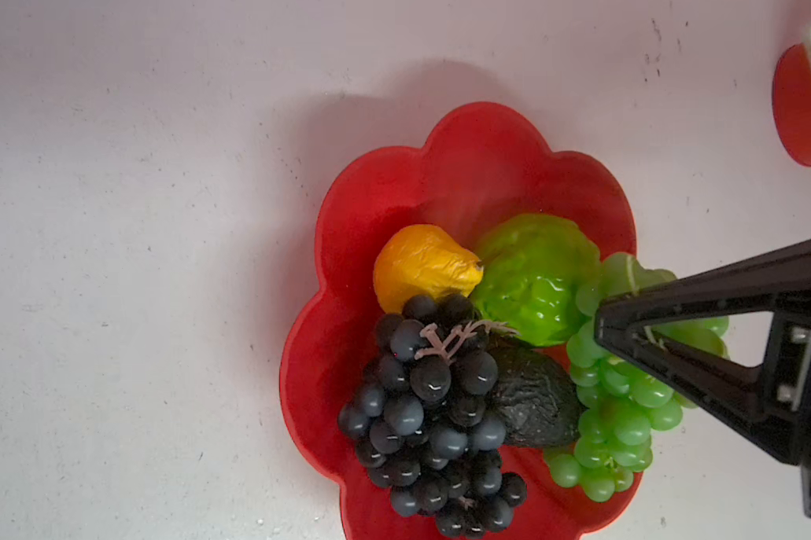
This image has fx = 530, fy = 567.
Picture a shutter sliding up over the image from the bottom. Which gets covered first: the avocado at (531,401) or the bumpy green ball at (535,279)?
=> the avocado
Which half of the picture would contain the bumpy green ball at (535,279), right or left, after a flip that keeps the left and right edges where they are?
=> right
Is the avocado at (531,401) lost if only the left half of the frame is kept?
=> yes
